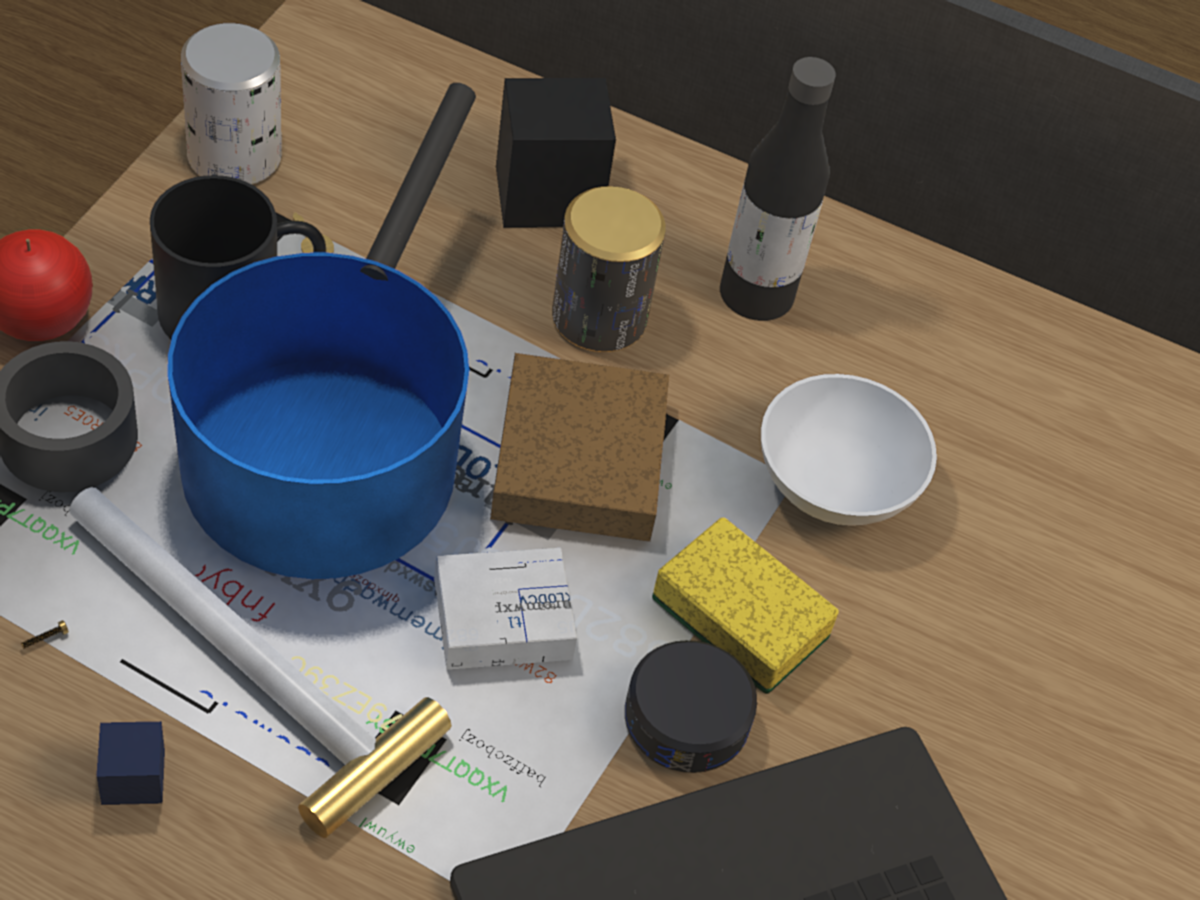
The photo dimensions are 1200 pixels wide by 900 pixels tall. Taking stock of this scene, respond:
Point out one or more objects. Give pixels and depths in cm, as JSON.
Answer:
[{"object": "pot", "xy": [325, 396], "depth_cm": 149.6}]

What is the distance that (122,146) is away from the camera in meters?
2.706

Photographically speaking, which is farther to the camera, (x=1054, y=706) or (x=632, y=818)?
(x=1054, y=706)

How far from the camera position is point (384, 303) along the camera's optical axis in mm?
1456

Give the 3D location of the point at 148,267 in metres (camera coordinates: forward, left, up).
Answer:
(1.557, 0.342, 0.138)

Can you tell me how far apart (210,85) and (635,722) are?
58.2 centimetres

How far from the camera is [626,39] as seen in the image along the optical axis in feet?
5.964

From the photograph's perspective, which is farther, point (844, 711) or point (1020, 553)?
point (1020, 553)

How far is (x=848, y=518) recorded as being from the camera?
143.6 centimetres

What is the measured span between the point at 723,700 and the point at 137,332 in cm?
52.2

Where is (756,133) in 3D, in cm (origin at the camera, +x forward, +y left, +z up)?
(182.8, -13.9, 28.2)

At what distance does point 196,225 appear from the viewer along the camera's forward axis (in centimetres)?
152.0

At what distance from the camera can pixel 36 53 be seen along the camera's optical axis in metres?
2.793

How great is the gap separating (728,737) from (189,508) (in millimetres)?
409

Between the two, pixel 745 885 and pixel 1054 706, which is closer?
pixel 745 885

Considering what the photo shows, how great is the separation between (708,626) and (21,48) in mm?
1778

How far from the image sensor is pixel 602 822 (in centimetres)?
130.4

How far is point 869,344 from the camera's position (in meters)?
1.592
